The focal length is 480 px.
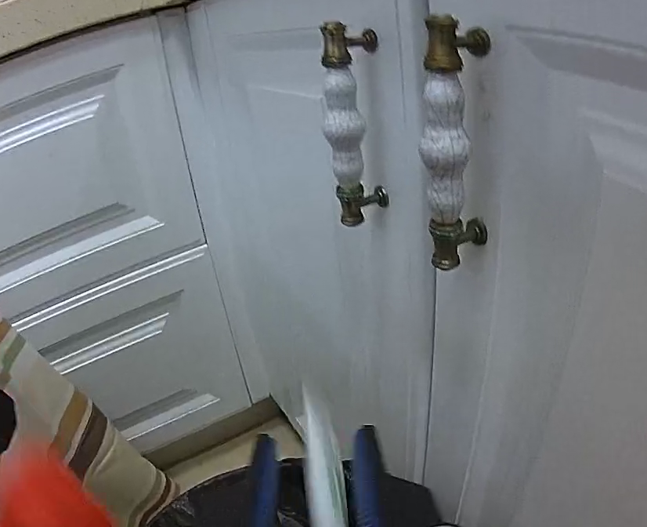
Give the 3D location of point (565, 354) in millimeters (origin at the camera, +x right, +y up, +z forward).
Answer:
(113, -40, 202)

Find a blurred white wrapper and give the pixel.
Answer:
(326, 508)

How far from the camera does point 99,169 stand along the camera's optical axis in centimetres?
52.5

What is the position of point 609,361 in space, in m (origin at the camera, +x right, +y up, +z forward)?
(0.123, -0.038, 0.177)

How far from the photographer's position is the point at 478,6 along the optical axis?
0.18 m

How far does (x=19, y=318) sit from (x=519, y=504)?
59.5 cm

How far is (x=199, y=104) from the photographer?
556mm

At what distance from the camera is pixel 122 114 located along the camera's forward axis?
0.51m

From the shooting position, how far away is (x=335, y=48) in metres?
0.23

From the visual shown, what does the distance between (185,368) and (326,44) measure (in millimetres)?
581

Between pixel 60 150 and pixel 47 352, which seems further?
pixel 47 352

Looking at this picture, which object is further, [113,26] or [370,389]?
[113,26]

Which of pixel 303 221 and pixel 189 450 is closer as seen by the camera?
pixel 303 221

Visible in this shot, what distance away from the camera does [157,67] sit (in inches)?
20.16

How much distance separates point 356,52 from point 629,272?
0.597 feet

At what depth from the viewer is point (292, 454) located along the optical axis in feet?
2.61

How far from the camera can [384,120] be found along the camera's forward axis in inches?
10.17

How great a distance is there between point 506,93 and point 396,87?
0.227 ft
